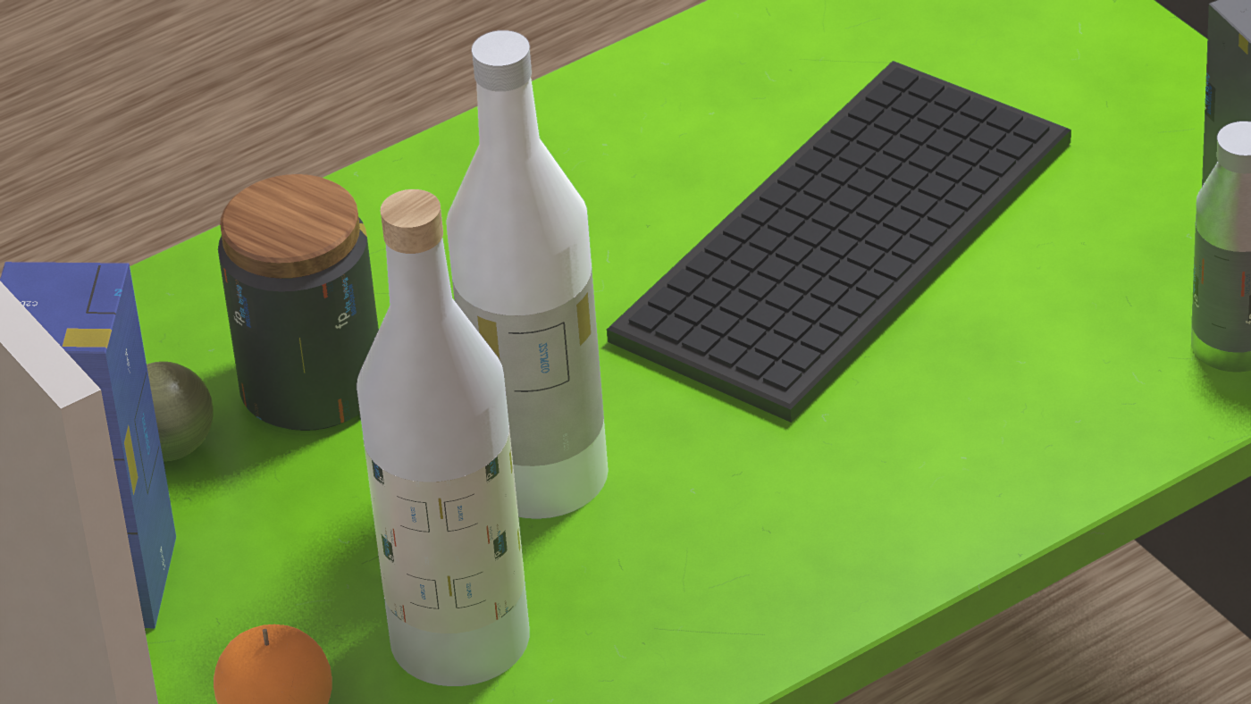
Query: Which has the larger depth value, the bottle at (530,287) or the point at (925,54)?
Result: The point at (925,54).
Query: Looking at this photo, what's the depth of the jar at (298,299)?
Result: 243 cm.
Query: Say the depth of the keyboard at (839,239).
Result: 258 cm.
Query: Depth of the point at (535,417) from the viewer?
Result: 239 cm.
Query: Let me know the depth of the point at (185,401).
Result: 246 cm.
